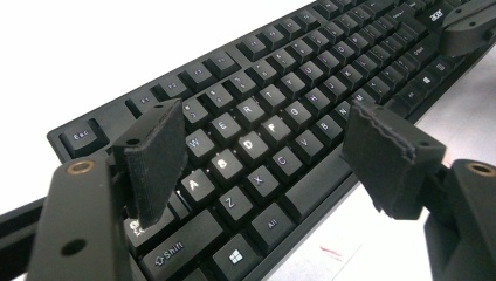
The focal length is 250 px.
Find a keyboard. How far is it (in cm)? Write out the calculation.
Location: (269, 90)
Edge pixels: (239, 37), (327, 212)
Apparent size = √((327 - 239)² + (212 - 37)²) = 196 px
True size ≈ 13.2 cm
Distance from the camera = focal length · true size / apparent size = 250 · 13.2 / 196 = 16.8 cm
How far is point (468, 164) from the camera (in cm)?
7.1
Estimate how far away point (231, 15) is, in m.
0.23
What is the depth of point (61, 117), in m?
0.16
